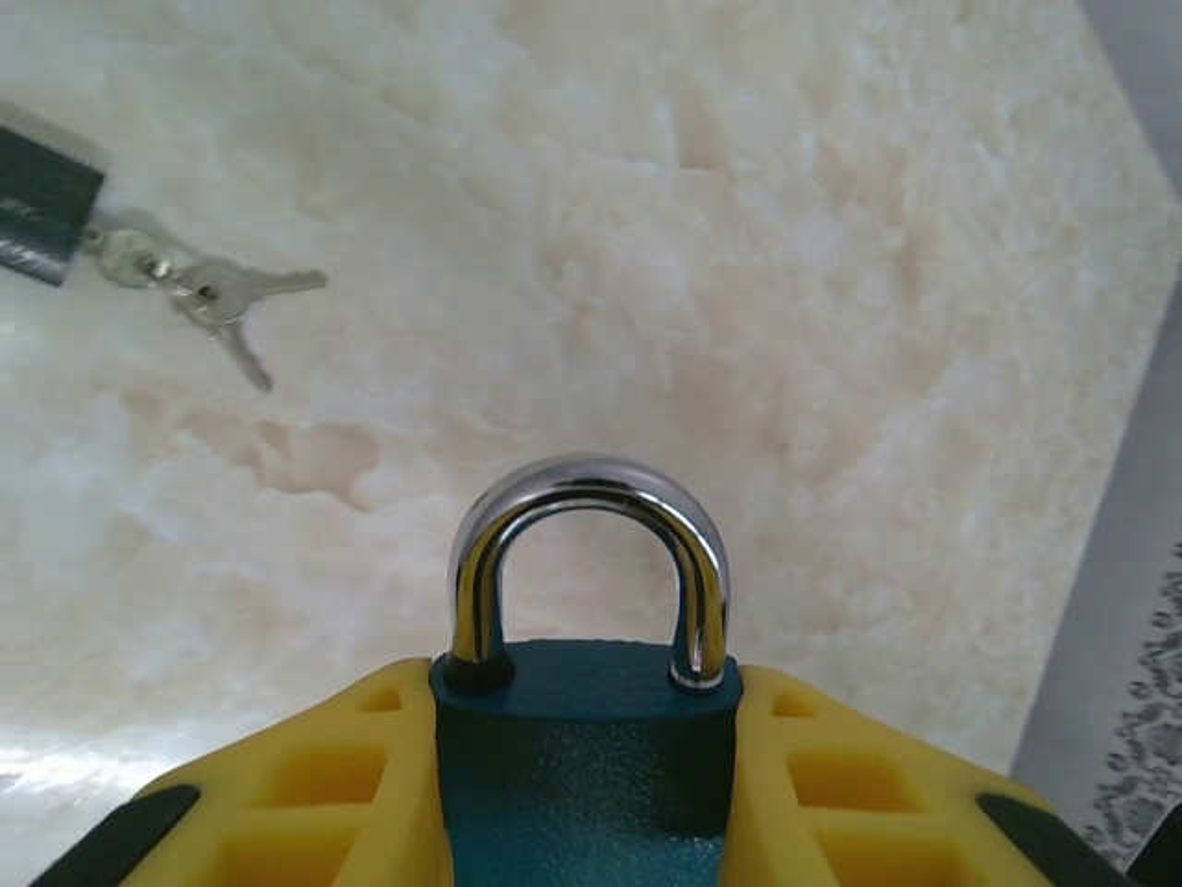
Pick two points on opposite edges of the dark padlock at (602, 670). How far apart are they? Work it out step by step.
Actual size ≈ 3.7 cm
Endpoints: (431, 672), (737, 669)
Size in the image = √((737 − 431)² + (672 − 669)²) = 306 px
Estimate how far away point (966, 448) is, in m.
0.454
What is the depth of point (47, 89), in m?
0.183
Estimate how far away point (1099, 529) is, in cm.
63.1
